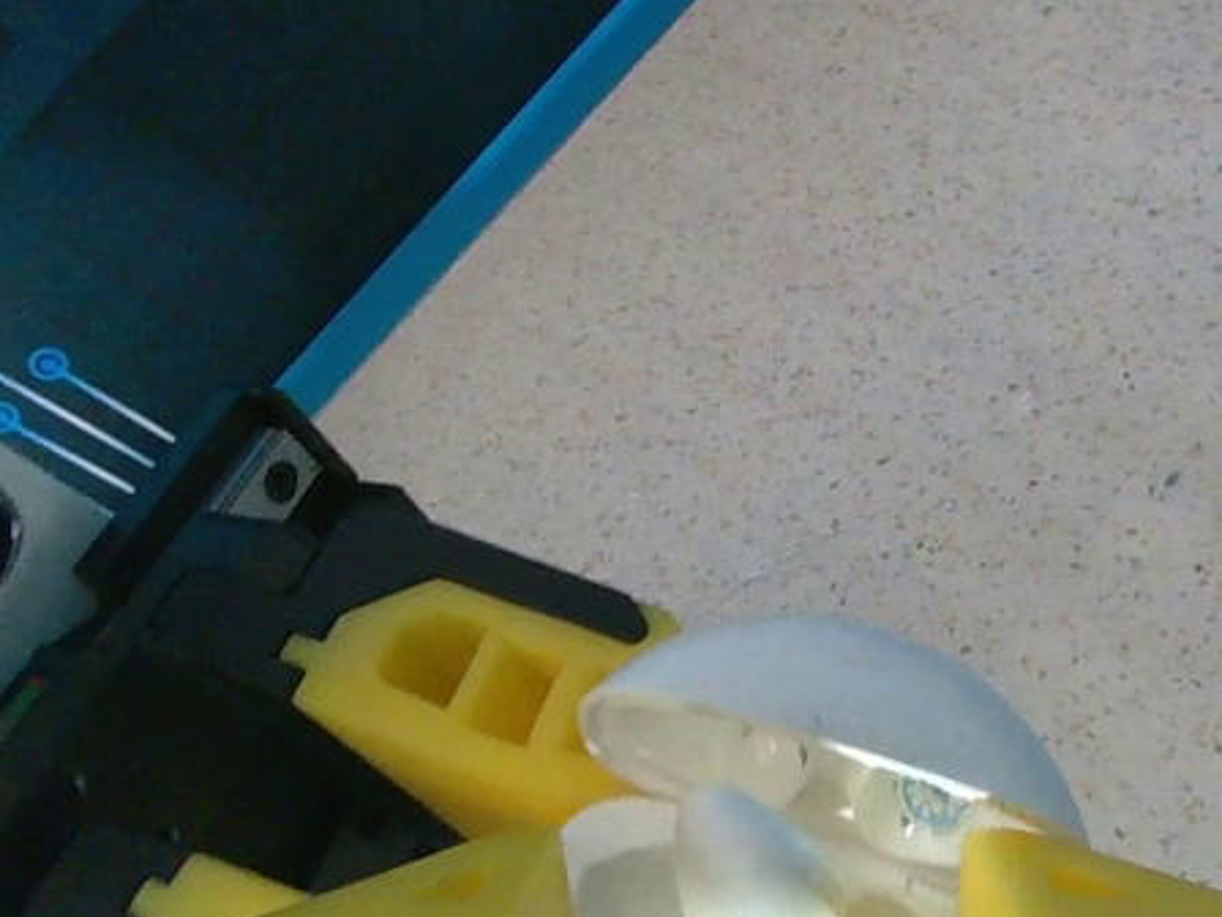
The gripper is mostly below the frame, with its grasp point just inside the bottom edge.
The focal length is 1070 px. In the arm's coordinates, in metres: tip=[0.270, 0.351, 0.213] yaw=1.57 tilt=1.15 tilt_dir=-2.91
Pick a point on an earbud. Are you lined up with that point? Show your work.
Earbud: at (743, 891)
Spot straight below the gripper: (761, 882)
Gap right in the image ≈ -0.001 m
Gap up in the image ≈ -0.002 m
Image right, in the arm's axes = (cos(yaw), sin(yaw)) = (cos(1.57), sin(1.57)) = (0.001, 1.000)
Image up, in the arm's axes = (-sin(yaw), cos(yaw)) = (-1.000, 0.001)
Move = gap right · image right + gap up · image up = -0.001 · (0.001, 1.000) + (-0.002) · (-1.000, 0.001) = (0.002, -0.001) m
Goal = tip + move = (0.270, 0.351) + (0.002, -0.001) = (0.272, 0.350) m
Distance to move = √(0.002² + (-0.001)²) = 0.002 m
Lined up (within 0.02 m)? 0.002 < 0.02, so yes
